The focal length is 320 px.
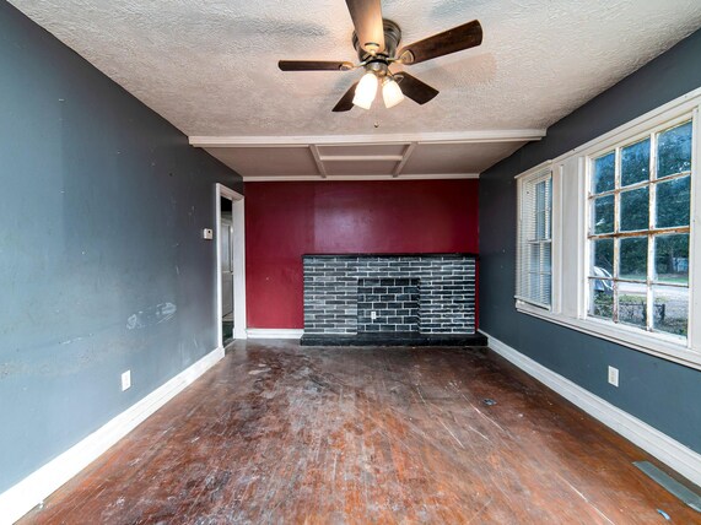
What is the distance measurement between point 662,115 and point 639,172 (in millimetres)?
377

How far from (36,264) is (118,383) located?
1.02 meters

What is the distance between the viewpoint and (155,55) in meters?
1.88

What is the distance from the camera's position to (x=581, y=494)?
66.4 inches

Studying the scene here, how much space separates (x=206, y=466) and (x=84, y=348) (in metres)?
1.04

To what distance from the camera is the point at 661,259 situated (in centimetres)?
204

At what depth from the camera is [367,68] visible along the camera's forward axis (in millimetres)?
1687

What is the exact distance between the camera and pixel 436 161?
402 centimetres

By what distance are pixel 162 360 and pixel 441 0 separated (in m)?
3.18

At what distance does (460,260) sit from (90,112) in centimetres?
429

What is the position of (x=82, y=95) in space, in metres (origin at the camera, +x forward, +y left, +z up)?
(1.91, 1.66, 1.04)

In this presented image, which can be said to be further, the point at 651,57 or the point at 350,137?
the point at 350,137

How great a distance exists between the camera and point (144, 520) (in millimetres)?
1495

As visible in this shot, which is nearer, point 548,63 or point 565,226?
point 548,63

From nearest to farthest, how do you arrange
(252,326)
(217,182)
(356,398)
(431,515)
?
(431,515)
(356,398)
(217,182)
(252,326)

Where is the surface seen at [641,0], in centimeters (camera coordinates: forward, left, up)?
(155, -139, 126)

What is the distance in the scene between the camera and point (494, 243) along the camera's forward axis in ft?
14.1

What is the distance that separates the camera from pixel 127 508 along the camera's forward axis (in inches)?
61.7

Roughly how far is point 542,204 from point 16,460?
4342 mm

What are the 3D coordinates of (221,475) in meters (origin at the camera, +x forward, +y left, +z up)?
(1.80, 0.75, -1.23)

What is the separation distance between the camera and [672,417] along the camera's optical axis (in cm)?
191

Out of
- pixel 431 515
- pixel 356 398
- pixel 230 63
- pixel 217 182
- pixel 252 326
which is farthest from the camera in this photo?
pixel 252 326

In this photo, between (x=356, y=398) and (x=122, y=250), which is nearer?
(x=122, y=250)
